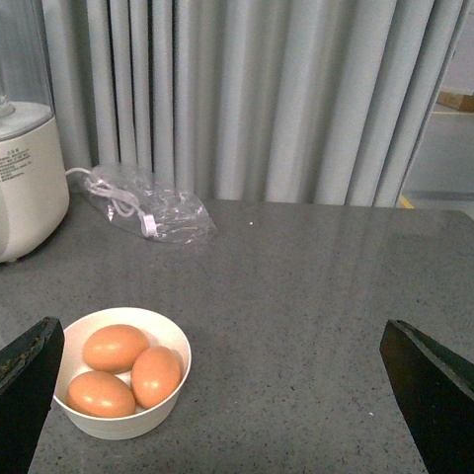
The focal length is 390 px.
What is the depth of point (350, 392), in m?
0.35
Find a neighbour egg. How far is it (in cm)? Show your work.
Position in the image: (96, 394)
Edges: (67, 394), (131, 394)
Apparent size = 131 - 67 = 64 px
True size ≈ 5.0 cm
Depth = focal length · true size / apparent size = 390 · 5.0 / 64 = 30.5 cm
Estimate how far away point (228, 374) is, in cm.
36.7
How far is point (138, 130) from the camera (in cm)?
66.2
